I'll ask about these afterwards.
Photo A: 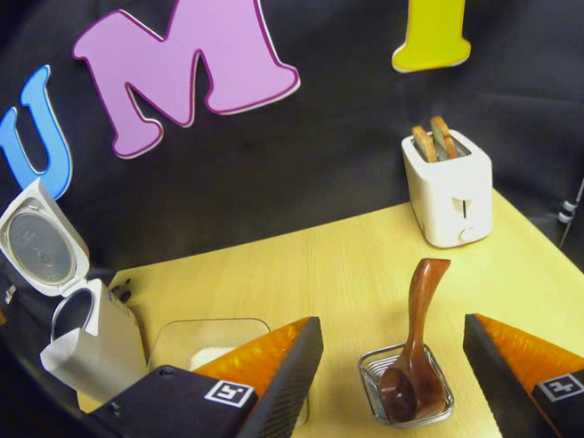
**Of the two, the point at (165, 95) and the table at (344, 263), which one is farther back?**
table at (344, 263)

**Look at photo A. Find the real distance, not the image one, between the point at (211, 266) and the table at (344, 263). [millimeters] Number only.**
335

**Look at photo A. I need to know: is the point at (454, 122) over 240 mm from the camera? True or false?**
true

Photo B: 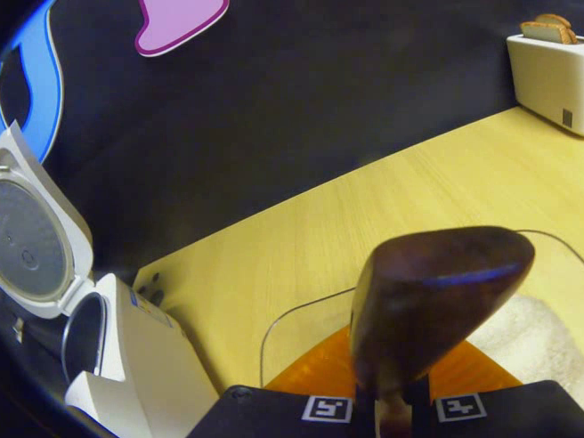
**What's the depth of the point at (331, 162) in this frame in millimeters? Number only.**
446

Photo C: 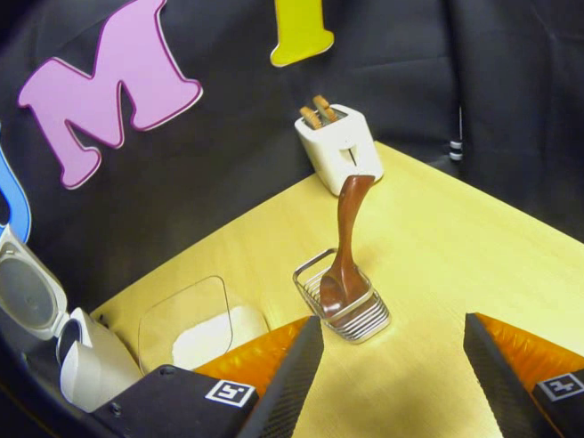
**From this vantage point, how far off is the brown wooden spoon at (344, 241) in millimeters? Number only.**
286

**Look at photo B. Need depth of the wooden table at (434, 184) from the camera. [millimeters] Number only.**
356

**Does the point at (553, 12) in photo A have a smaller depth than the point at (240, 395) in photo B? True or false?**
false

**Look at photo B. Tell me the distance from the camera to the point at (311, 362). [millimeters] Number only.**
104

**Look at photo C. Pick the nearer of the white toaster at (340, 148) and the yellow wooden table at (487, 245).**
yellow wooden table

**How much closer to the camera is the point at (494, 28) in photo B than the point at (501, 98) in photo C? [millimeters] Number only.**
196

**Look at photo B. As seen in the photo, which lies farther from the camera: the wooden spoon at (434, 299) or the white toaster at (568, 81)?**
white toaster

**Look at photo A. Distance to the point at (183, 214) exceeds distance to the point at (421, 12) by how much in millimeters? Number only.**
299

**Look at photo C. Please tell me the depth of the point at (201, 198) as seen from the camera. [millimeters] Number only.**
670

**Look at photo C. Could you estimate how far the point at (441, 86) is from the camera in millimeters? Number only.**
587

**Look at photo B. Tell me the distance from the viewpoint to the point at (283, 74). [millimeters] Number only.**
314

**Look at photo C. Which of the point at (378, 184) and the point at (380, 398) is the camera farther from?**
point at (378, 184)

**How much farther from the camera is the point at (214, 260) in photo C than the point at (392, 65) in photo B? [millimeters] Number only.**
319

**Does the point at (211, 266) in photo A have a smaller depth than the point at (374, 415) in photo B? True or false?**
false

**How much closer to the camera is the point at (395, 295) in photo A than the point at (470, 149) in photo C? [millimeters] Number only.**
228

